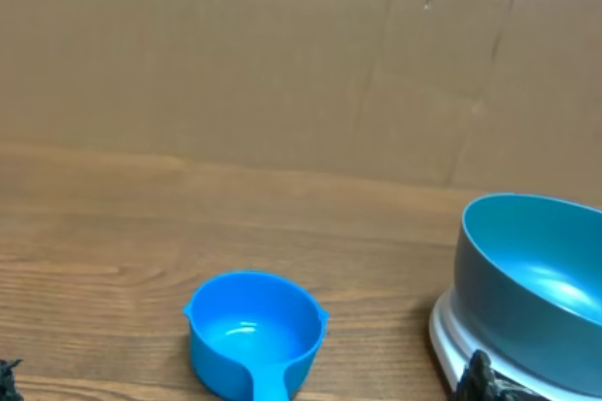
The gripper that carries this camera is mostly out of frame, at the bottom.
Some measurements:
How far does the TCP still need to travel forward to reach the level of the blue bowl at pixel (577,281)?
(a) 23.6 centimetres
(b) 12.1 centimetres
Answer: a
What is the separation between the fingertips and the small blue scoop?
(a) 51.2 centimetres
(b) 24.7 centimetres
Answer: b
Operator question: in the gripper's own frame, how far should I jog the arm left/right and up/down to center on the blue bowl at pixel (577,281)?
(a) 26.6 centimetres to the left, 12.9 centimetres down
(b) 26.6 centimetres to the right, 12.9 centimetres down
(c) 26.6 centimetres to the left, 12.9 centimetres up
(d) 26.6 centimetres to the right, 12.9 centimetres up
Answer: b
